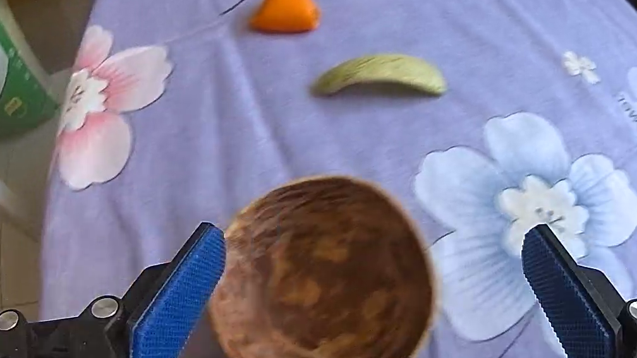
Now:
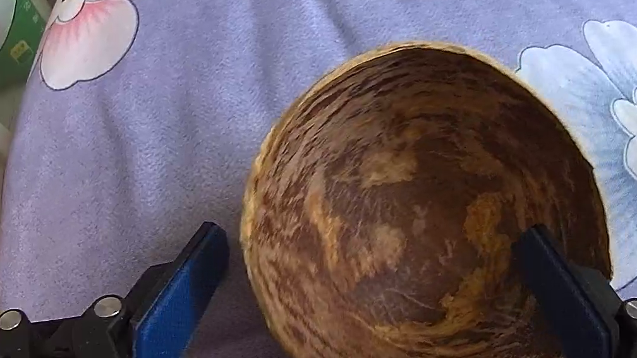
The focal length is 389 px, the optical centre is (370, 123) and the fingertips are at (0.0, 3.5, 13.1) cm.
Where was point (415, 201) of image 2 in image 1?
[324, 278]
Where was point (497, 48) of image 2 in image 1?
[400, 158]
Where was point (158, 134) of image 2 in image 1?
[156, 229]
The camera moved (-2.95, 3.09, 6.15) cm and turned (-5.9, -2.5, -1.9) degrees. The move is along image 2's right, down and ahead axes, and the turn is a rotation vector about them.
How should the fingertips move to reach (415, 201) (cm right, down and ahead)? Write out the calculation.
In image 1: (324, 278)
Lens distortion: small
With the camera's turn undone = (324, 278) rotated by (5.9, 2.5, 1.9) degrees = (338, 231)
Shift in x = 338 − 415 = -77 px
Pixels from centre = 338 − 370 = -32 px
Depth = (focal length × move right − pixels from centre × move ahead) / shift = (389 × (-2.95) − (-32) × 6.15) / (-77) = (-1147.55 − (-196.8)) / (-77) = -950.75 / (-77) = 12.3 cm
Right of the camera = (x − centre x) × depth / focal length = (415 − 370) × 12.3 / 389 = 1.4 cm
Down from the camera = (y − centre y) × depth / focal length = (201 − 123) × 12.3 / 389 = 2.5 cm
Offset = (right, down, depth) − fingertips = (1.4, 2.5, 12.3) − (0.0, 3.5, 13.1) = (1.4, -1.0, -0.8) cm
Between the fingers? maybe
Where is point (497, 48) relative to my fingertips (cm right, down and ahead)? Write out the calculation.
In image 1: (400, 158)
Lens distortion: too large to triangulate
Estimated depth ≈ 16.8 cm
Right of the camera ≈ 5.7 cm
Down from the camera ≈ -3.4 cm
Offset = (right, down, depth) − fingertips = (5.7, -3.4, 16.8) − (0.0, 3.5, 13.1) = (5.7, -6.9, 3.7) cm
Between the fingers? no
